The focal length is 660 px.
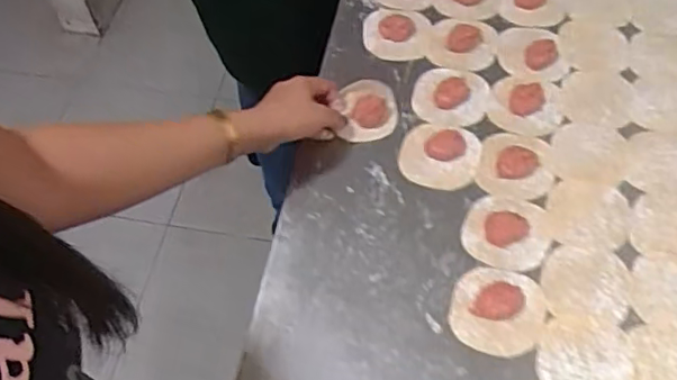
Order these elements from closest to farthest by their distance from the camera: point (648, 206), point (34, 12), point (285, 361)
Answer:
point (285, 361) < point (648, 206) < point (34, 12)

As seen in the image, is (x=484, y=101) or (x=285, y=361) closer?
(x=285, y=361)

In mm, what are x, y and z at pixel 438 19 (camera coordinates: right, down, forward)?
(117, -201, 777)

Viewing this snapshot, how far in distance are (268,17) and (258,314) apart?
624mm

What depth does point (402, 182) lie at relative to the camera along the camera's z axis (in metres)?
0.668

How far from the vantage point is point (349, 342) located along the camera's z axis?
0.578 m

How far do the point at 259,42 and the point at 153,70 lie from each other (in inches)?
37.49

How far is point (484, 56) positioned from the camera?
29.40 inches

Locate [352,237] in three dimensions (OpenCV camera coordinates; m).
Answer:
(0.014, 0.046, 0.634)

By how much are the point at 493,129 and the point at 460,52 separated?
0.366 feet

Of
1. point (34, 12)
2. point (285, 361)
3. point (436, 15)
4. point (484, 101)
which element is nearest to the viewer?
point (285, 361)

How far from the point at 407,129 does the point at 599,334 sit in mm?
274

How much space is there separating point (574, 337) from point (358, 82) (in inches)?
12.92

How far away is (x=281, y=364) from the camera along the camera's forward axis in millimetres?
572

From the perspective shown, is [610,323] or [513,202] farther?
[513,202]

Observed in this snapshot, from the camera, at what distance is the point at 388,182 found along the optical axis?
2.180 feet

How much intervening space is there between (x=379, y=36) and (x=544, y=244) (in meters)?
0.309

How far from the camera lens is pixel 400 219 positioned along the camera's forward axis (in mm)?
644

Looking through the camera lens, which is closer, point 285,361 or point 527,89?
point 285,361

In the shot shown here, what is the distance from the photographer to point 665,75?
72.2 centimetres

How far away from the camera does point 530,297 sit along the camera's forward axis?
0.590 m

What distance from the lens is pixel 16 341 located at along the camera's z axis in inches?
10.28

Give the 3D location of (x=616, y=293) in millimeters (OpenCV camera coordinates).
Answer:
(250, 93, 592)
